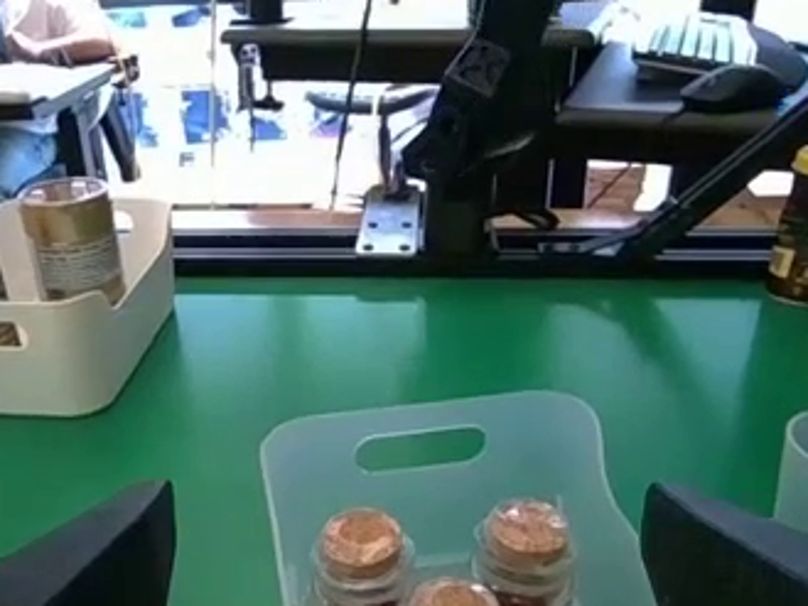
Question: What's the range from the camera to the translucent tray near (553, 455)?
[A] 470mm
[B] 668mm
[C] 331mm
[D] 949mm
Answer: C

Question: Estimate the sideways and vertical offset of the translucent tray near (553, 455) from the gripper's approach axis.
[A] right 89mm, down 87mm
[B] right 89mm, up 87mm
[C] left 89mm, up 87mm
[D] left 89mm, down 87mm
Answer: A

